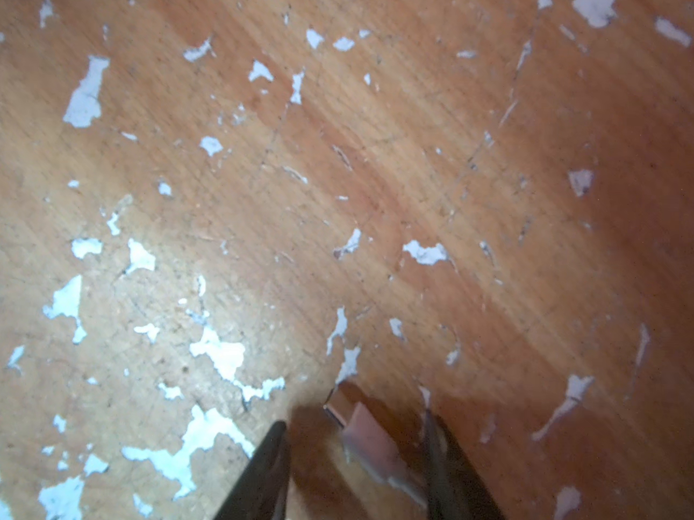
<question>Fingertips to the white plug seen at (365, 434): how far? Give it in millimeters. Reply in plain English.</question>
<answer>Distance from the claw tips to the white plug seen at (365, 434) is estimated at 4 millimeters.</answer>
